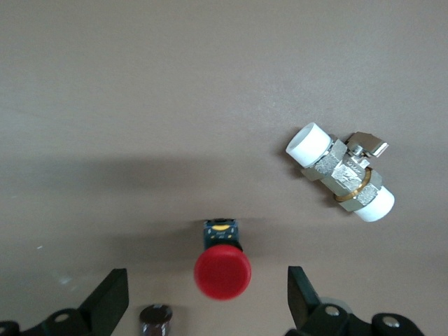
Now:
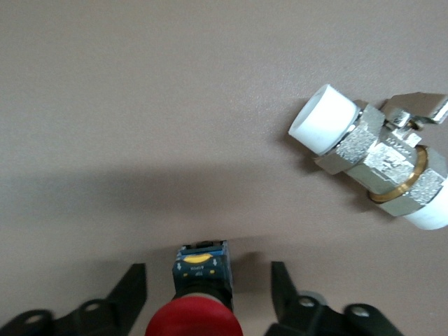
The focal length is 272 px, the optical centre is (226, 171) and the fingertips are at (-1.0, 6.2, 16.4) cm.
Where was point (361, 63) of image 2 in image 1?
[339, 107]
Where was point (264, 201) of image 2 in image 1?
[264, 194]
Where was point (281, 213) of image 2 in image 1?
[275, 204]
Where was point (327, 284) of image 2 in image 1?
[301, 255]
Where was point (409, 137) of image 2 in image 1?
[362, 162]
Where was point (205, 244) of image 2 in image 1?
[221, 220]
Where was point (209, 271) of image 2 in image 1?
[228, 235]
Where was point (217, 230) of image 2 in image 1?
[229, 211]
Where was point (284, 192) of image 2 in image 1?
[278, 189]
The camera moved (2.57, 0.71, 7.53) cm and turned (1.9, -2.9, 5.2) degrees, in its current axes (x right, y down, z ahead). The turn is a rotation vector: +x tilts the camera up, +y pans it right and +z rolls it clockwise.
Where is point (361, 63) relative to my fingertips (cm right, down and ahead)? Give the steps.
Same point in image 1: (339, 107)
Lens distortion: small
Corrected for the turn = (339, 107) rotated by (-1.9, 2.9, -5.2) degrees = (348, 104)
Parallax in y = 104 - 63 = 41 px
Pixels from centre = 104 - 171 = -67 px
Depth = (focal length * move down - pixels from centre * move ahead) / parallax = (272 * 0.71 - (-67) * 7.53) / 41 = (193.12 - (-504.51)) / 41 = 697.63 / 41 = 17.0 cm
Right of the camera: about 8.6 cm
Down from the camera: about -6.8 cm
Offset = (right, down, depth) - fingertips = (8.6, -6.8, 17.0) - (-1.0, 6.2, 16.4) = (9.6, -13.0, 0.6) cm
Would the fingertips close on that exact spot? no
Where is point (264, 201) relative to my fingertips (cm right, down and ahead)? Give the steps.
Same point in image 1: (264, 194)
Lens distortion: small
Corrected for the turn = (264, 194) rotated by (-1.9, 2.9, -5.2) degrees = (281, 199)
Parallax in x = 281 - 264 = 17 px
Pixels from centre = 281 - 226 = 55 px
Depth = (focal length * move right - pixels from centre * move ahead) / parallax = (272 * 2.57 - 55 * 7.53) / 17 = (699.04 - 414.15) / 17 = 284.89 / 17 = 16.8 cm
Right of the camera = (x - centre x) * depth / focal length = (264 - 226) * 16.8 / 272 = 2.3 cm
Down from the camera = (y - centre y) * depth / focal length = (201 - 171) * 16.8 / 272 = 1.9 cm
Offset = (right, down, depth) - fingertips = (2.3, 1.9, 16.8) - (-1.0, 6.2, 16.4) = (3.3, -4.3, 0.4) cm
Would the fingertips close on that exact spot? no
